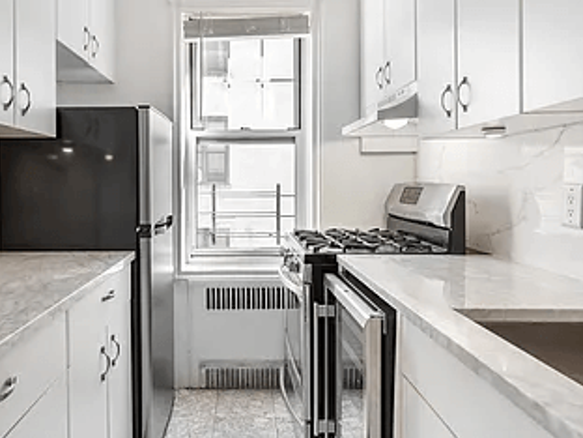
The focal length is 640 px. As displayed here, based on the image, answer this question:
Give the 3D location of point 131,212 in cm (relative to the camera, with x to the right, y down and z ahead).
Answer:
(-65, -3, 255)

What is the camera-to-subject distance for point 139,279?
2.57 m

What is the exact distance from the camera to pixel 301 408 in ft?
9.04

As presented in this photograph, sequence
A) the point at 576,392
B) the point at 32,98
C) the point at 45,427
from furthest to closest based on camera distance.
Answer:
the point at 32,98, the point at 45,427, the point at 576,392

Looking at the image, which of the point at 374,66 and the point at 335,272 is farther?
the point at 374,66

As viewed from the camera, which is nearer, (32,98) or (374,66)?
(32,98)

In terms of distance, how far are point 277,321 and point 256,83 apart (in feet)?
4.53

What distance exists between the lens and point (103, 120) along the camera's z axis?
253 centimetres

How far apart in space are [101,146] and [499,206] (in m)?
1.57

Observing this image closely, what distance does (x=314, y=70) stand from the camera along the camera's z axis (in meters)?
3.59

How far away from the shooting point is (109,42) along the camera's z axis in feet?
10.7

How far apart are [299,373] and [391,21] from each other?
62.2 inches

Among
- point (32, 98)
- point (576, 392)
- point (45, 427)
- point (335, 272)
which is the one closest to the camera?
point (576, 392)

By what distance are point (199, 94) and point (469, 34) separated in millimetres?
2103

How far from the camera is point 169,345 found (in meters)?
2.98

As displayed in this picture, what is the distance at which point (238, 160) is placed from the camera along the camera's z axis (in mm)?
3762

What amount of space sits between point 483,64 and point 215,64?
86.3 inches

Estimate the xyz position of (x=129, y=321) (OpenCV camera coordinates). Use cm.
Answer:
(-65, 40, 253)

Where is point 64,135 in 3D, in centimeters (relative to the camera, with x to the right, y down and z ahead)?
(-93, -34, 253)

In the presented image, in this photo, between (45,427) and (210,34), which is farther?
(210,34)

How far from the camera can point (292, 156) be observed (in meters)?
3.80

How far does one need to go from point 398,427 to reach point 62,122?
1.73 m

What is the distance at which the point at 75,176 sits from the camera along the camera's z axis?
8.34 feet
